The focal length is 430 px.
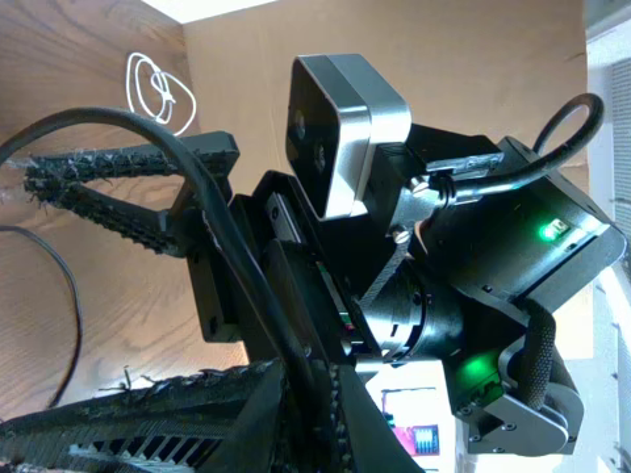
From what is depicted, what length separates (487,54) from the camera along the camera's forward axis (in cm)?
80.5

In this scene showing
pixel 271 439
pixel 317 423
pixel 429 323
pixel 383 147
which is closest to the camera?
pixel 271 439

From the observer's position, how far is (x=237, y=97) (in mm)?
902

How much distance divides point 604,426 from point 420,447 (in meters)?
1.474

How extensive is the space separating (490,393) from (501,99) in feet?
2.480

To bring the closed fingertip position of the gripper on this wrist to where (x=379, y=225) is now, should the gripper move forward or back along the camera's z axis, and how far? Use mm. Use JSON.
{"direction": "forward", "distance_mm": 36}

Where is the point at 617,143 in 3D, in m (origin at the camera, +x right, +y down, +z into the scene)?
(1.898, -0.583, 2.679)

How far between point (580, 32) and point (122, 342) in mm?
937

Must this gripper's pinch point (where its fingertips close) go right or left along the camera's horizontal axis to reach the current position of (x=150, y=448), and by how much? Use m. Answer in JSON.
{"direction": "left", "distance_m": 0.039}

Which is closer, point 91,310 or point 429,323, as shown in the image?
point 429,323

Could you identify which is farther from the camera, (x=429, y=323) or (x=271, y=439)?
(x=429, y=323)

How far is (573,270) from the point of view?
17.2 centimetres

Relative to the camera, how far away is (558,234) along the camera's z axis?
16.4 centimetres

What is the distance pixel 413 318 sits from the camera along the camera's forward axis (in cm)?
19.1

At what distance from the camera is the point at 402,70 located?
2.741 feet

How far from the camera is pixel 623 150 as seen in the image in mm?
2643

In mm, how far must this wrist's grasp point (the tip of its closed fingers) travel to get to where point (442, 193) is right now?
67

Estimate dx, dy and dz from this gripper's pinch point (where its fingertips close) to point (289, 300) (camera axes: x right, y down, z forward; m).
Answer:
(-0.007, -0.012, 0.052)

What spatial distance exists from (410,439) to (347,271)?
9.317 feet

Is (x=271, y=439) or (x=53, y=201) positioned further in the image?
(x=53, y=201)

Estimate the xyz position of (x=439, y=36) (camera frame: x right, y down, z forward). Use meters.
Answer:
(0.236, -0.381, 0.811)

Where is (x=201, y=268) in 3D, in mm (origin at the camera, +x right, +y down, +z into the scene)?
(-54, 15, 201)

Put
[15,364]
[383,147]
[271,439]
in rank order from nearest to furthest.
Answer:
[271,439]
[383,147]
[15,364]

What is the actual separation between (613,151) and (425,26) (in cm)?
249.7

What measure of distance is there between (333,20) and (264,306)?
2.829 ft

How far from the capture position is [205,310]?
190mm

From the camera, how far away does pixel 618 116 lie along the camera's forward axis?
2.582 m
